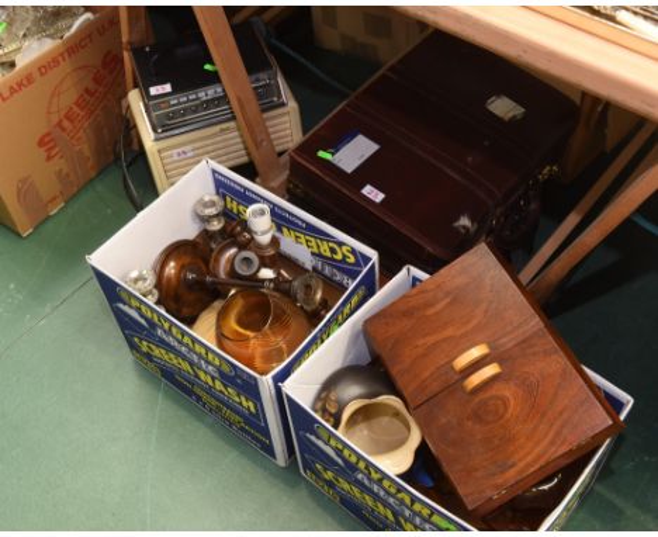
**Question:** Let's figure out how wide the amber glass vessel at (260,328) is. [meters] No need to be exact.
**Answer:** Around 0.13 m across.

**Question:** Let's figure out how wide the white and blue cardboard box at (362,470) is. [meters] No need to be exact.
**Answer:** Around 0.40 m across.

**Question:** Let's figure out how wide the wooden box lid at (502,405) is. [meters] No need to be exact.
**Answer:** Around 0.28 m across.

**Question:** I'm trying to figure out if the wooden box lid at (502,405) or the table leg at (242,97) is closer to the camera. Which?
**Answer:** The wooden box lid.

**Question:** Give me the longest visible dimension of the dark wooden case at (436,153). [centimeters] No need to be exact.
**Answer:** It's 42 cm long.

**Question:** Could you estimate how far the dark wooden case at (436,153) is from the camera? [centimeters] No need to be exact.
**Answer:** 167 cm, roughly.

